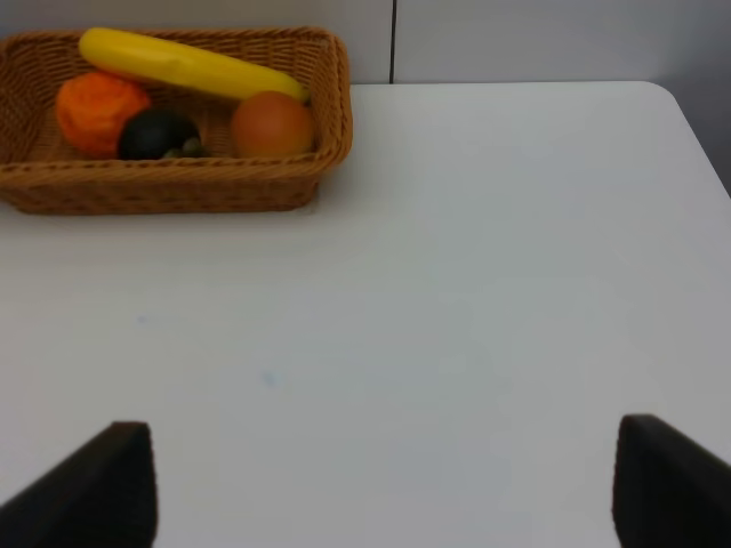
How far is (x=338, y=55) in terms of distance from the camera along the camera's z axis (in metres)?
0.575

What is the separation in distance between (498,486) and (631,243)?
0.233m

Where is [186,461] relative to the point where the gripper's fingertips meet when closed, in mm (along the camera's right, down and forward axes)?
(-108, 76, 284)

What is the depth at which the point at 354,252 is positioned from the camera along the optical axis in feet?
1.700

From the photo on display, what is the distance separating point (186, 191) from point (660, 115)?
432mm

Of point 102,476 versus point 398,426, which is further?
point 398,426

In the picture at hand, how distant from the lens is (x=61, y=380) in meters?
0.440

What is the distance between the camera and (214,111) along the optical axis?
1.991 feet

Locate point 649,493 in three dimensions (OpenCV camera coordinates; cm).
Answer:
(4.3, 3.3, 10.5)

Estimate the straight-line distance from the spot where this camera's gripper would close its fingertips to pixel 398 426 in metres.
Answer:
0.306

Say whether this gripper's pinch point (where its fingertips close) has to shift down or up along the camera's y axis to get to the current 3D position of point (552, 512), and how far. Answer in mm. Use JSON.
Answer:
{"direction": "down", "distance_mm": 98}

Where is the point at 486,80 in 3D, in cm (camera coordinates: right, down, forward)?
(11.8, -19.2, 66.8)

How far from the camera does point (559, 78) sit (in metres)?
0.669

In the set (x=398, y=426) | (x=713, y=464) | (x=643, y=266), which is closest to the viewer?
(x=713, y=464)

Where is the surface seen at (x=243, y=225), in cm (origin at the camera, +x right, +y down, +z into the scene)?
(-9.4, -4.2, 53.7)

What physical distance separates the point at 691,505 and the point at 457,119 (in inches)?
22.46

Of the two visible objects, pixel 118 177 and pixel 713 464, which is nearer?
pixel 713 464

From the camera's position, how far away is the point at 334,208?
0.551 meters

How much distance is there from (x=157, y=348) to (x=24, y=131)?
24.3 cm

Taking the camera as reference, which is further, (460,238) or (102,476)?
(460,238)

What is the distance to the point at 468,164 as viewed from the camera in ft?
1.935

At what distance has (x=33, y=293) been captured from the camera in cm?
48.8

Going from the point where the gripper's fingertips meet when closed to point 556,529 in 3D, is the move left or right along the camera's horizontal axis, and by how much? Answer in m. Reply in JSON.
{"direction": "right", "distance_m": 0.100}

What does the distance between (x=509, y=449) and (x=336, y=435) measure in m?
0.103

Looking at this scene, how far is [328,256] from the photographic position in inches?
20.29

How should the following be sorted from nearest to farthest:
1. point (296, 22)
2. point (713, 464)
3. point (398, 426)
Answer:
point (713, 464) < point (398, 426) < point (296, 22)

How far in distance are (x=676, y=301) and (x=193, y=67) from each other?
39.8 centimetres
